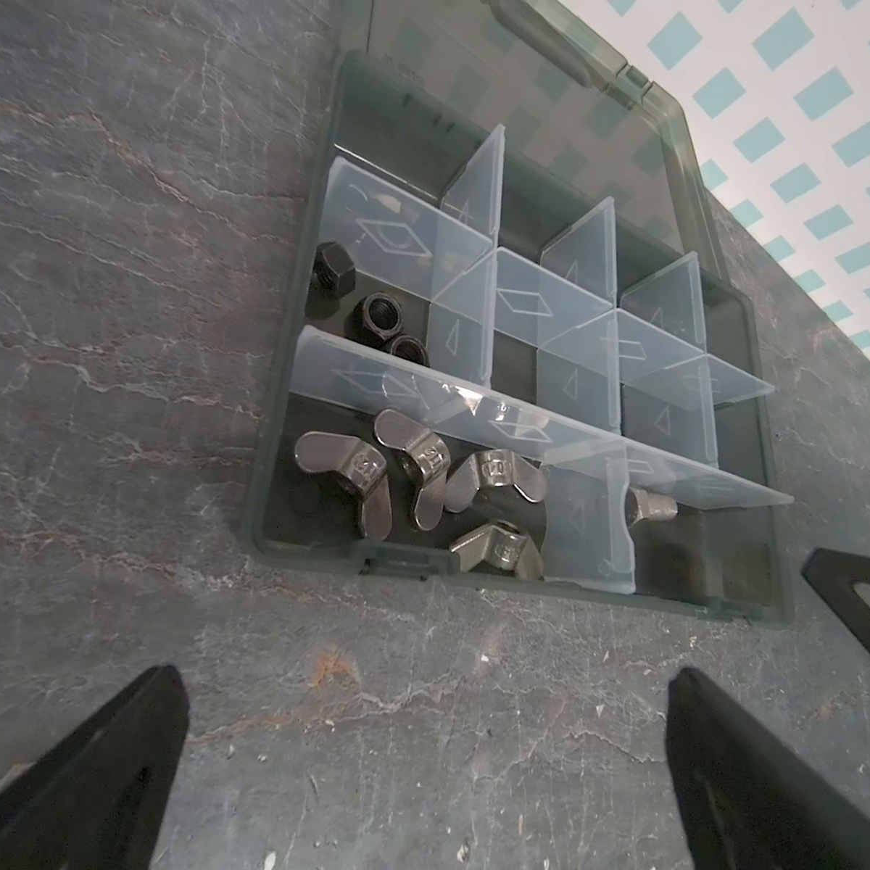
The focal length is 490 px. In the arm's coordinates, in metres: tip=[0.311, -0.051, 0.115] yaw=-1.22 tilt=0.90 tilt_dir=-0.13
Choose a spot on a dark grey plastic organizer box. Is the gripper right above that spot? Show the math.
Dark grey plastic organizer box: at (591, 342)
Where the gripper would land: (272, 646)
Gap right in the picture ≈ 0.135 m
Gap up in the picture ≈ 0.128 m
Picture right, in the arm's axes = (cos(yaw), sin(yaw)) = (cos(-1.22), sin(-1.22)) = (0.344, -0.939)
Picture up, in the arm's axes = (-sin(yaw), cos(yaw)) = (0.939, 0.344)
Move = gap right × picture right + gap up × picture up = 0.135 × (0.344, -0.939) + 0.128 × (0.939, 0.344) = (0.167, -0.083) m
New position = tip + move = (0.311, -0.051) + (0.167, -0.083) = (0.478, -0.134) m
Length of the move = √(0.167² + (-0.083)²) = 0.186 m
Lined up (within 0.02 m)? 0.186 ≥ 0.02, so no
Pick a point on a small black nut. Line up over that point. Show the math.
Small black nut: at (335, 273)
Where the gripper would land: (272, 646)
Gap right in the picture ≈ 0.009 m
Gap up in the picture ≈ 0.138 m
Picture right, in the arm's axes = (cos(yaw), sin(yaw)) = (cos(-1.22), sin(-1.22)) = (0.344, -0.939)
Picture up, in the arm's axes = (-sin(yaw), cos(yaw)) = (0.939, 0.344)
Move = gap right × picture right + gap up × picture up = 0.009 × (0.344, -0.939) + 0.138 × (0.939, 0.344) = (0.133, 0.039) m
New position = tip + move = (0.311, -0.051) + (0.133, 0.039) = (0.444, -0.012) m
Length of the move = √(0.133² + 0.039²) = 0.139 m
Lined up before the move (within 0.02 m)? 0.139 ≥ 0.02, so no
